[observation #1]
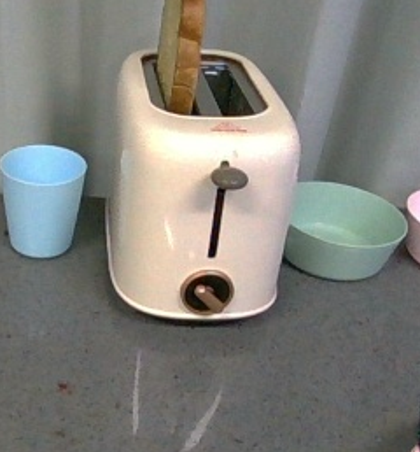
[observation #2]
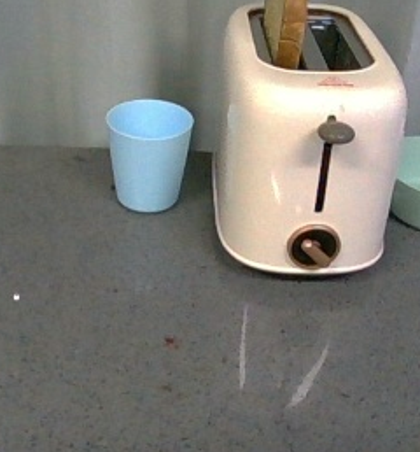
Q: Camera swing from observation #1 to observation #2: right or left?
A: Left.
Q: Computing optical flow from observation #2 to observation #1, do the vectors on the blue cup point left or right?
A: Left.
